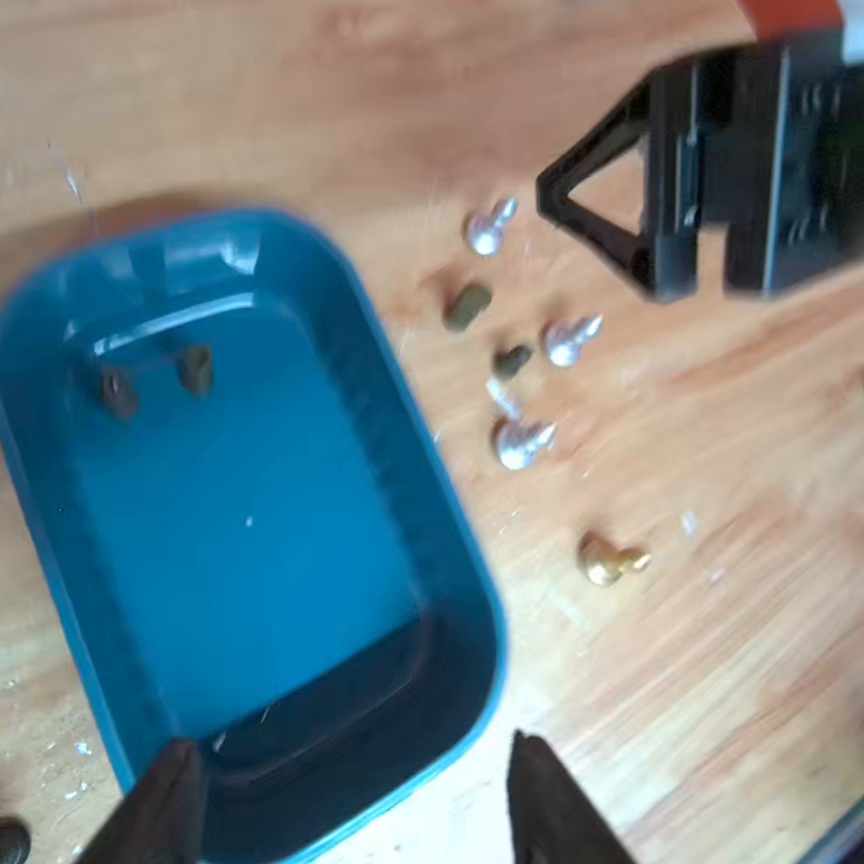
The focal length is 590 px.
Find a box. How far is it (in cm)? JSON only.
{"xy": [242, 543], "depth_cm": 29.6}
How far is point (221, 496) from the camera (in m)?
0.298
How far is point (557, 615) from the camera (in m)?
0.333
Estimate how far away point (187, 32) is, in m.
0.357
